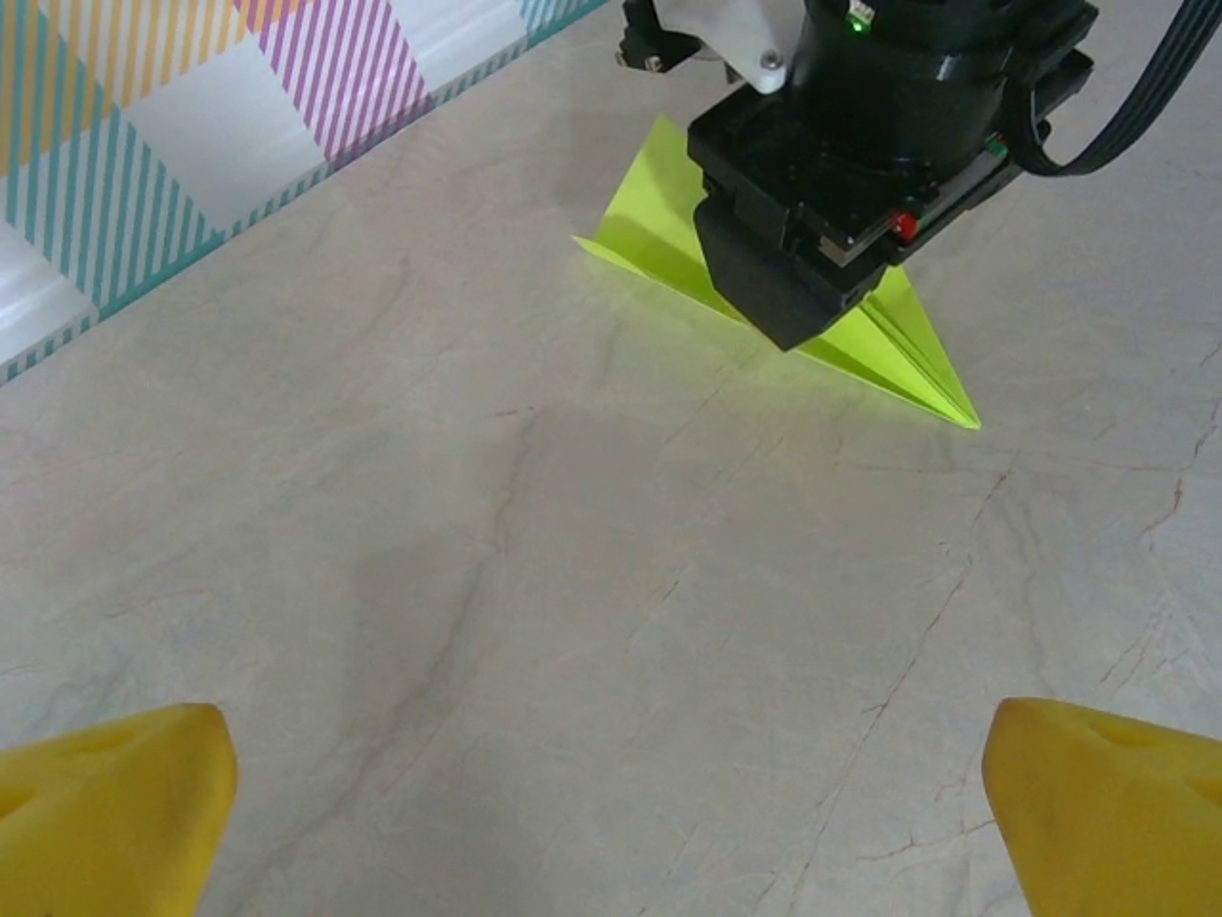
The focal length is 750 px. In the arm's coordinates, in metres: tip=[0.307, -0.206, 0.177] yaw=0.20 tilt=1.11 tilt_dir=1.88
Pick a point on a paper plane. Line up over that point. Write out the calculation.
Paper plane: at (659, 213)
Spot straight below the gripper: (717, 902)
Gap right in the image ≈ 0.003 m
Gap up in the image ≈ 0.276 m
Image right, in the arm's axes = (cos(yaw), sin(yaw)) = (cos(0.20), sin(0.20)) = (0.980, 0.199)
Image up, in the arm's axes = (-sin(yaw), cos(yaw)) = (-0.199, 0.980)
Move = gap right × image right + gap up × image up = 0.003 × (0.980, 0.199) + 0.276 × (-0.199, 0.980) = (-0.052, 0.271) m
Target = tip + move = (0.307, -0.206) + (-0.052, 0.271) = (0.255, 0.065) m
Distance to move = √((-0.052)² + 0.271²) = 0.276 m
Lined up before moving (within 0.02 m)? 0.276 ≥ 0.02, so no
